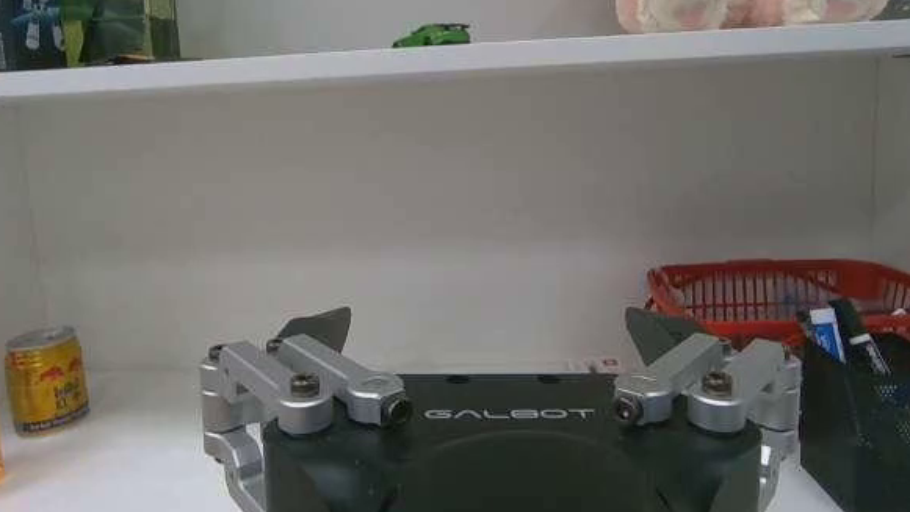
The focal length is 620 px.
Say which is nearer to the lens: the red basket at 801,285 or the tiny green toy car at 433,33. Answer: the tiny green toy car
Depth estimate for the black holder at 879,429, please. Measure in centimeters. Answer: roughly 41.6 cm
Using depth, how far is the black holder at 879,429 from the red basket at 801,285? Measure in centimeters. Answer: roughly 26.1 cm
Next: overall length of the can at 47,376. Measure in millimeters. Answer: roughly 96 mm
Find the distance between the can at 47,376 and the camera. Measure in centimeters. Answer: roughly 59.2 cm
